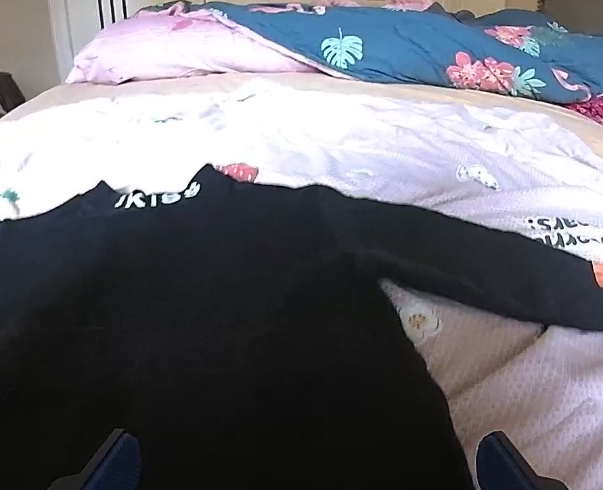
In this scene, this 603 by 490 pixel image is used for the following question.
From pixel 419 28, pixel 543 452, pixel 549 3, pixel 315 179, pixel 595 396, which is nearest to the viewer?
pixel 543 452

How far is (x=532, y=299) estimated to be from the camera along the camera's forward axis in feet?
0.900

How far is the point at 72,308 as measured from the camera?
279 millimetres

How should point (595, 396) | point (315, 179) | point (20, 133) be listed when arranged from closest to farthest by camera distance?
point (595, 396) → point (315, 179) → point (20, 133)

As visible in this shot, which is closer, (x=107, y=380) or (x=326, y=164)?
(x=107, y=380)

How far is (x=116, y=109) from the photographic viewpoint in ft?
2.327

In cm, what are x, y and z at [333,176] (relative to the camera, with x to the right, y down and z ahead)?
(3.7, -7.9, 47.5)

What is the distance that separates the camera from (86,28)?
2.808 metres

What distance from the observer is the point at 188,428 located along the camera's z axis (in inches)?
7.56

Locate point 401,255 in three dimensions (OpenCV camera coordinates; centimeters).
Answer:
(7.7, 0.7, 31.6)

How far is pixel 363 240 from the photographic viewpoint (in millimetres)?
337

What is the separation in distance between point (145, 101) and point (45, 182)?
309 mm

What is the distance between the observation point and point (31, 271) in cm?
31.9

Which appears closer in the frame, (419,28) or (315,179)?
(315,179)

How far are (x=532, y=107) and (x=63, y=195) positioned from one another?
41.46 inches

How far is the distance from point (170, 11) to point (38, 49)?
2194mm

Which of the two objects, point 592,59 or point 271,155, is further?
point 592,59

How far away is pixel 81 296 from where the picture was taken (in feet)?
0.950

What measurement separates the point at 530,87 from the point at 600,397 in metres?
1.082

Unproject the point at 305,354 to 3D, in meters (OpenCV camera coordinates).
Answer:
(0.002, 0.062, 0.232)

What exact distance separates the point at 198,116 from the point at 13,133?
393 millimetres

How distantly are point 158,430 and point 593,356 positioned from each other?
27.8 cm

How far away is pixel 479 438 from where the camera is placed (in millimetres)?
174
